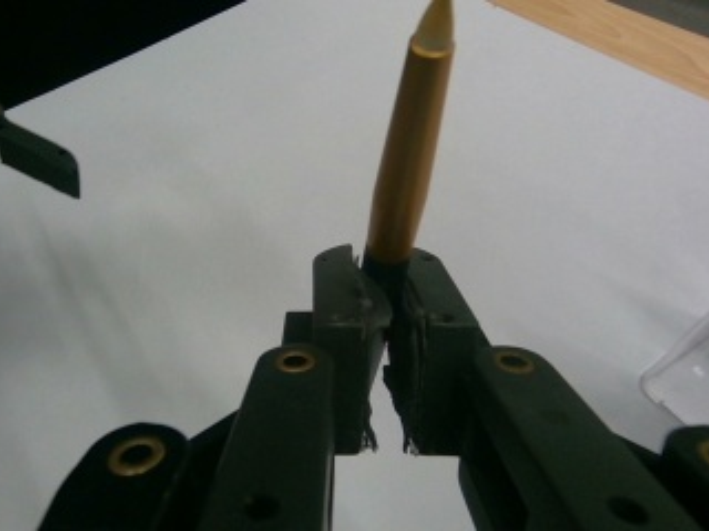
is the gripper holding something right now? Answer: Yes, it's holding something.
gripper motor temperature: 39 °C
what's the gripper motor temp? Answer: 39 °C
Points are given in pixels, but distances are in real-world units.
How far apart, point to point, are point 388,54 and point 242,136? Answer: 148 mm
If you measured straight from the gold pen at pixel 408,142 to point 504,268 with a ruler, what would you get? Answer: 221 mm
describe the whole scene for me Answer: A dark two-finger gripper holds a gold, pointed, pen-like object upright over a white surface. Part of a clear plastic item shows at the right edge, and a dark green piece pokes in from the left. There's a strip of light wood at the top right and a black area at the top left.
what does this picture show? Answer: A close view of dark gripper jaws gripping a gold pen-like object with a pointed tip above a white surface.
